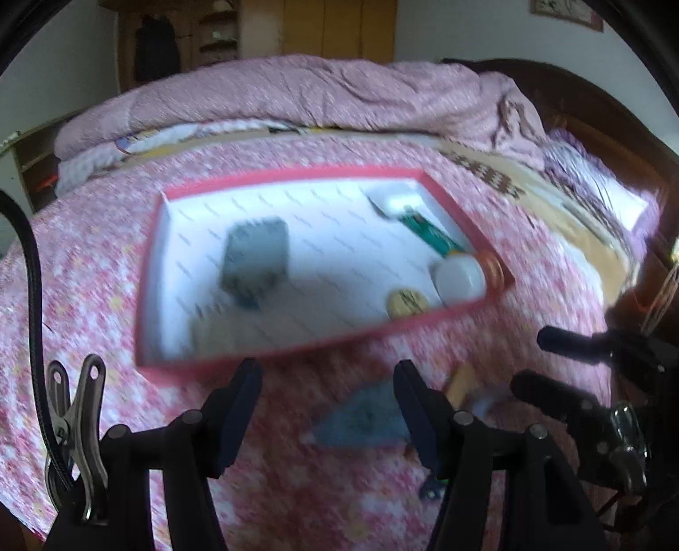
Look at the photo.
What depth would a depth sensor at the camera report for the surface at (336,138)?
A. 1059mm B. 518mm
B
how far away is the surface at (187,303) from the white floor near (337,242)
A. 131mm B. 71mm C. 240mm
A
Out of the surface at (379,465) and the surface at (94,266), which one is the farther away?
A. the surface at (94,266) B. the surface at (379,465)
A
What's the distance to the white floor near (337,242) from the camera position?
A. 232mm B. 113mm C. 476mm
A
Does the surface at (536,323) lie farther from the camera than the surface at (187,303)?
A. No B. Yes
B
